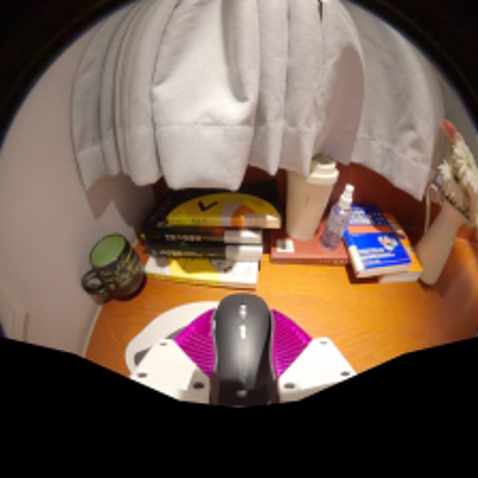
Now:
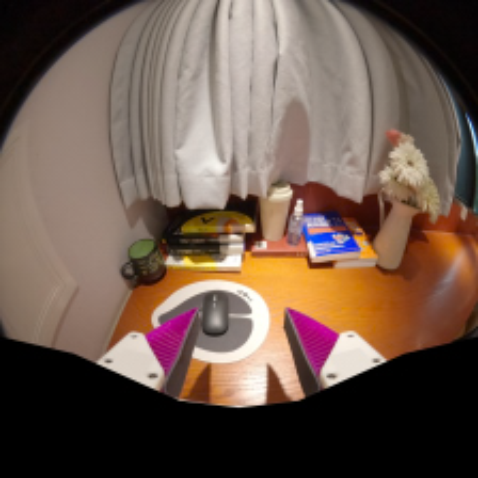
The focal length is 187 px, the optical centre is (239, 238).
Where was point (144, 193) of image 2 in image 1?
[113, 166]
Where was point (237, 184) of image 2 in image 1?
[264, 147]
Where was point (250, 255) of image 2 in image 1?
[270, 260]
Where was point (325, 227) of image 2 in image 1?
[367, 225]
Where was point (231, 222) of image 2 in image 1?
[244, 212]
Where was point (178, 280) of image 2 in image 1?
[162, 297]
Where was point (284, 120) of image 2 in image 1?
[339, 65]
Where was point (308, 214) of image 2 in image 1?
hidden
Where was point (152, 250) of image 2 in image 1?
[122, 252]
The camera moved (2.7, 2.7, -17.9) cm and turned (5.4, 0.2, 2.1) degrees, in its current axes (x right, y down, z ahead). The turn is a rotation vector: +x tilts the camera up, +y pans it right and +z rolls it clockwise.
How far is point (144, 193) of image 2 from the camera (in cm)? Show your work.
In image 1: (113, 166)
Lens distortion: too large to triangulate
Estimated depth ≈ 44.1 cm
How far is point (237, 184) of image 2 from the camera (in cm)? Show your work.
In image 1: (264, 147)
Lens distortion: too large to triangulate
Estimated depth ≈ 38.7 cm
